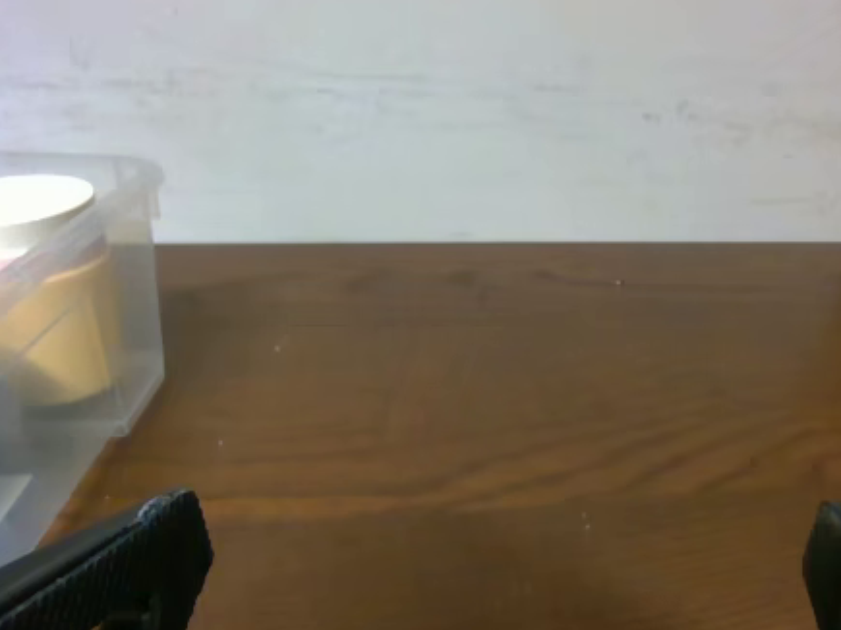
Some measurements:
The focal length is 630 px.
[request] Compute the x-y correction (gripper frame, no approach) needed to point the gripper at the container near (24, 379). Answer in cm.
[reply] left 19.7 centimetres / down 5.9 centimetres
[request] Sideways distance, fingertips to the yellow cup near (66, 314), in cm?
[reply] left 19.6 centimetres
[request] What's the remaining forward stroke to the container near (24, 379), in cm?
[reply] 15.1 centimetres
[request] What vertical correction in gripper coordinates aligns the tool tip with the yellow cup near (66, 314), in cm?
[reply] down 4.4 centimetres
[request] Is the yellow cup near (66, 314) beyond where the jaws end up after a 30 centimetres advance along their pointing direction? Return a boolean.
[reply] false
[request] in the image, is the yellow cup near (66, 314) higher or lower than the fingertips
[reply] higher
